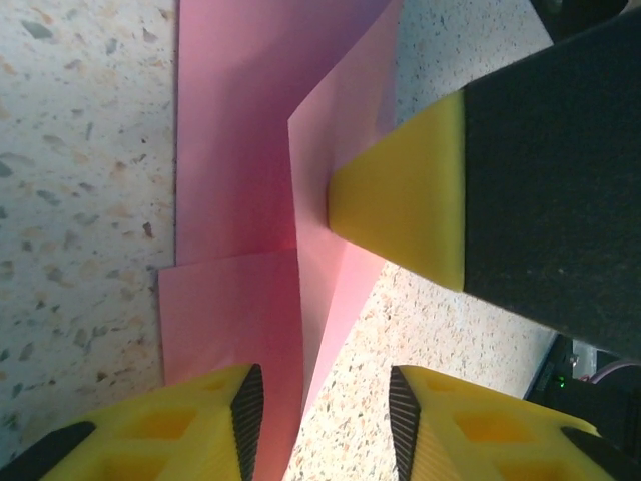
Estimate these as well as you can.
Pixel (263, 328) and pixel (423, 183): which one is nearer to the camera? -> pixel (423, 183)
If I'm looking through this camera, how far away is pixel (515, 213) (millimetres)? -> 64 millimetres
Please report the distance between the lens and pixel (564, 238). (in millimetres) -> 61 millimetres
the depth at pixel (169, 306) (millimetres)? -> 93 millimetres
Checking: how far is pixel (470, 194) from my camera right now (millimetres)? -> 68 millimetres
So how far away from us is pixel (458, 143) in this picture (millimetres)? -> 68 millimetres
Now find how far pixel (263, 328) is from pixel (423, 183). (in millimetres) -> 67 millimetres
